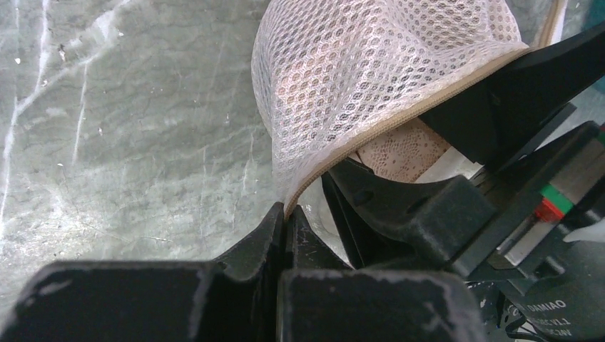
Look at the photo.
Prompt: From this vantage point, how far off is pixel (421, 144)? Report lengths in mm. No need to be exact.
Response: 181

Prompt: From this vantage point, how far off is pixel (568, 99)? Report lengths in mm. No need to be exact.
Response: 112

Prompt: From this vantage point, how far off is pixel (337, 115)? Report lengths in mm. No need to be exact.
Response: 130

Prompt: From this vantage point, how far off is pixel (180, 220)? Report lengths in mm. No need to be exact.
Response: 214

